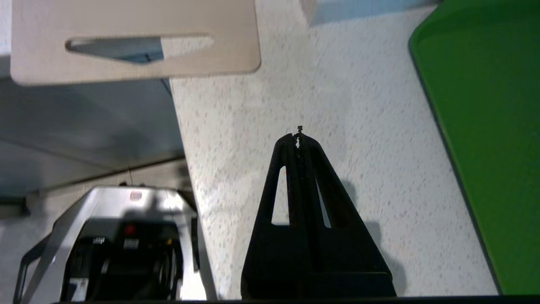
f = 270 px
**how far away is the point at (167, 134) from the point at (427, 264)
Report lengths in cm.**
Around 66.9 cm.

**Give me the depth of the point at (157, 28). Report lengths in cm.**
The depth is 29.9 cm.

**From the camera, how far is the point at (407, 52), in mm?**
I'd estimate 334 mm.

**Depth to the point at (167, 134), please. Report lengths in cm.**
Somewhere near 74.9 cm.

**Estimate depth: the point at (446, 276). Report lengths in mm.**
It's about 284 mm away.

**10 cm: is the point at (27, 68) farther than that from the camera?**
yes

